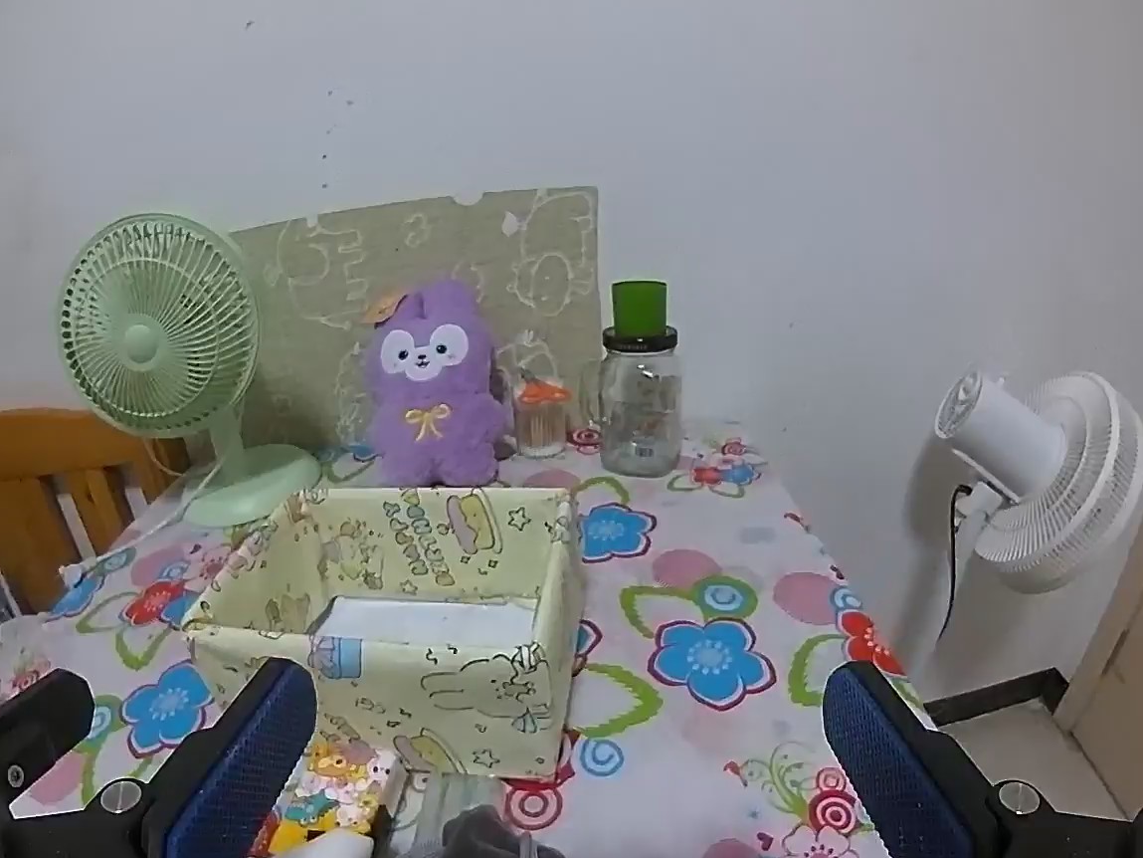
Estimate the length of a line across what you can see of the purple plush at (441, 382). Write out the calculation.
Real span ~ 12.8 cm
Endpoints: (366, 384), (491, 382)
Span in pixels = sqrt((491 - 366)**2 + (384 - 382)**2) = 125 px
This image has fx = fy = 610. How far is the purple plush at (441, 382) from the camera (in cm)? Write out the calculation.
Depth = focal length * real span / span in pixels = 610 * 12.8 / 125 = 62.5 cm
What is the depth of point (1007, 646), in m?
0.981
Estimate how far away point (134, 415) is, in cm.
46.1
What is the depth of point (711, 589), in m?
0.433
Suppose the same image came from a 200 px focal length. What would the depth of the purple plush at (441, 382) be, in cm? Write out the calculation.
Depth = focal length * real span / span in pixels = 200 * 12.8 / 125 = 20.5 cm
